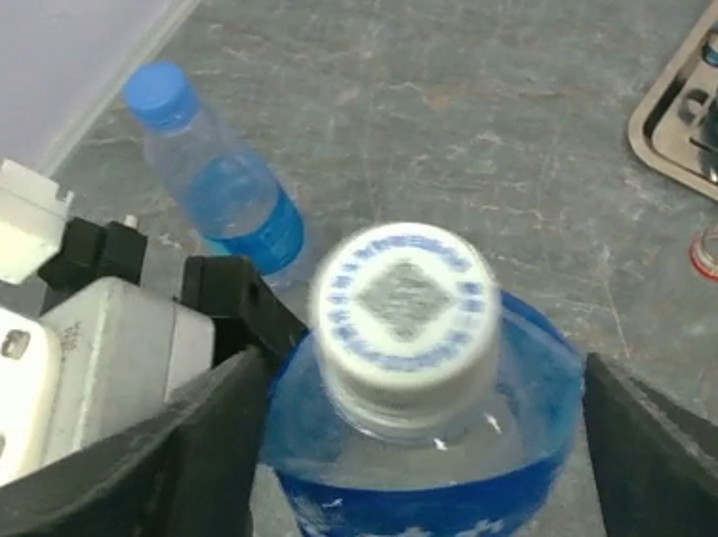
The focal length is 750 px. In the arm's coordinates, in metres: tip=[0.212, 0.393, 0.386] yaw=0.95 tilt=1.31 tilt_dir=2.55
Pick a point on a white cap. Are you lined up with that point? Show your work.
White cap: at (406, 299)
Spot straight below the gripper: (421, 371)
Gap right in the image ≈ 0.002 m
Gap up in the image ≈ 0.000 m
Image right, in the arm's axes = (cos(yaw), sin(yaw)) = (cos(0.95), sin(0.95)) = (0.582, 0.813)
Image up, in the arm's axes = (-sin(yaw), cos(yaw)) = (-0.813, 0.582)
Move = gap right * image right + gap up * image up = 0.002 * (0.582, 0.813) + 0.000 * (-0.813, 0.582) = (0.001, 0.002) m
Target = tip + move = (0.212, 0.393) + (0.001, 0.002) = (0.213, 0.395) m
Length of the move = sqrt(0.001^2 + 0.002^2) = 0.002 m
Lined up (within 0.02 m)? 0.002 < 0.02, so yes
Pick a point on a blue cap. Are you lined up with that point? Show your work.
Blue cap: at (160, 96)
Spot straight below the gripper: (421, 371)
Gap right in the image ≈ -0.150 m
Gap up in the image ≈ 0.195 m
Image right, in the arm's axes = (cos(yaw), sin(yaw)) = (cos(0.95), sin(0.95)) = (0.582, 0.813)
Image up, in the arm's axes = (-sin(yaw), cos(yaw)) = (-0.813, 0.582)
Move = gap right * image right + gap up * image up = -0.150 * (0.582, 0.813) + 0.195 * (-0.813, 0.582) = (-0.246, -0.008) m
Target = tip + move = (0.212, 0.393) + (-0.246, -0.008) = (-0.034, 0.385) m
Length of the move = sqrt((-0.246)^2 + (-0.008)^2) = 0.246 m
Lined up (within 0.02 m)? 0.246 >= 0.02, so no
